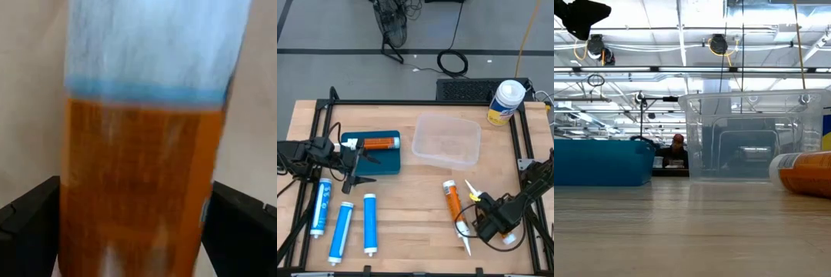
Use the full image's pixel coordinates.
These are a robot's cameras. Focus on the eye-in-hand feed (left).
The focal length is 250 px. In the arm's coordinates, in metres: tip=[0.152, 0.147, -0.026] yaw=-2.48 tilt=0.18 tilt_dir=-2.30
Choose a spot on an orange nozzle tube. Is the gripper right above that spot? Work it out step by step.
Orange nozzle tube: pixel (137, 184)
Where the gripper would land: (127, 181)
Error right in the picture ~ -0.008 m (measured in the arm's xy plane; from this camera angle, the point appears right of the landing spot)
Error up in the picture ~ 0.020 m
Picture right, in the arm's axes = (cos(yaw), sin(yaw)) = (cos(-2.48), sin(-2.48)) = (-0.789, -0.614)
Picture up, in the arm's axes = (-sin(yaw), cos(yaw)) = (0.614, -0.789)
Move = error right * picture right + error up * picture up = -0.008 * (-0.789, -0.614) + 0.020 * (0.614, -0.789) = (0.019, -0.011) m
Target = tip + move = (0.152, 0.147) + (0.019, -0.011) = (0.171, 0.136) m
Length of the move = sqrt(0.019**2 + (-0.011)**2) = 0.022 m
Lined up (within 0.02 m)? 0.022 >= 0.02, so no
